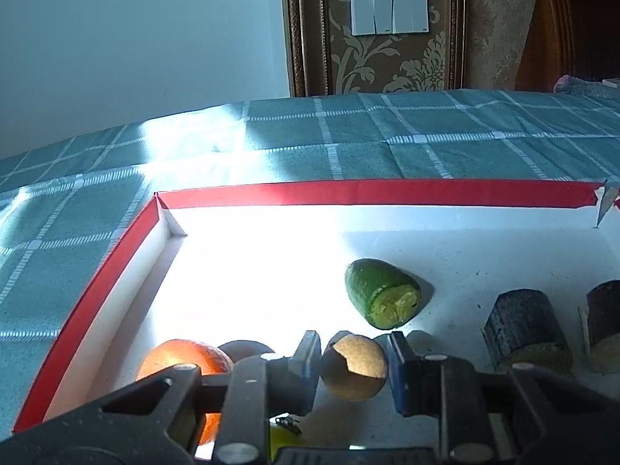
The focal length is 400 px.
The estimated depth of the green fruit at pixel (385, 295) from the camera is 17.8 cm.
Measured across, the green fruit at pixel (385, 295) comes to 2.7 cm.
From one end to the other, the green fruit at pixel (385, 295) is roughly 3.9 cm.
